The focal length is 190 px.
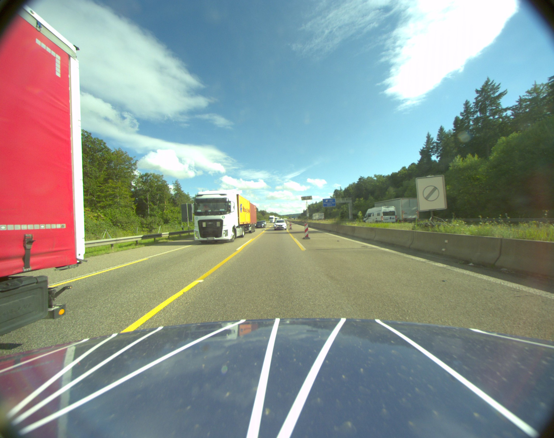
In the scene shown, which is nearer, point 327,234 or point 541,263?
point 541,263

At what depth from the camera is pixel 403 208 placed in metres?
23.7

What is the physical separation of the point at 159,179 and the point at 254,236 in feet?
256

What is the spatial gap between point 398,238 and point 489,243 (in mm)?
4384

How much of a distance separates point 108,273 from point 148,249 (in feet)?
19.6

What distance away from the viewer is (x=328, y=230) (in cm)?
2422

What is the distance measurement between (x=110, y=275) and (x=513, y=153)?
118 feet

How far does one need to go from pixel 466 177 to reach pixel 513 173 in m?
7.11

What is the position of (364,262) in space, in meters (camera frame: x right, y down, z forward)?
(3.14, 1.50, 7.10)

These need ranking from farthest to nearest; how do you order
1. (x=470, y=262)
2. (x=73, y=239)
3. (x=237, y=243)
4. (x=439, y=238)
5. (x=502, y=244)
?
(x=237, y=243), (x=439, y=238), (x=470, y=262), (x=502, y=244), (x=73, y=239)

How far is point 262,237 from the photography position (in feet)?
59.3

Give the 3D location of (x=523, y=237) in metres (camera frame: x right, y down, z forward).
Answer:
(6.59, 0.44, 5.23)

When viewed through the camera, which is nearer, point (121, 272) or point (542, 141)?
point (121, 272)

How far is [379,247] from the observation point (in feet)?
34.1

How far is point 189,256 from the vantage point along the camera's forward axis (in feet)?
30.8

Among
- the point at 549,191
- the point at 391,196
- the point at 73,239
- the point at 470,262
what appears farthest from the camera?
the point at 391,196

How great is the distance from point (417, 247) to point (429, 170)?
304 ft

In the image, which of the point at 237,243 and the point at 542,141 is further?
the point at 542,141

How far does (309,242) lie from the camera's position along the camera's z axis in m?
13.5

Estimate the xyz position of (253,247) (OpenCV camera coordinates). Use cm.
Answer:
(-151, 164, 1202)

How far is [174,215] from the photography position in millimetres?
36955

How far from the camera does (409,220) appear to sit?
27.7m

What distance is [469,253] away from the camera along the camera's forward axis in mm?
6365
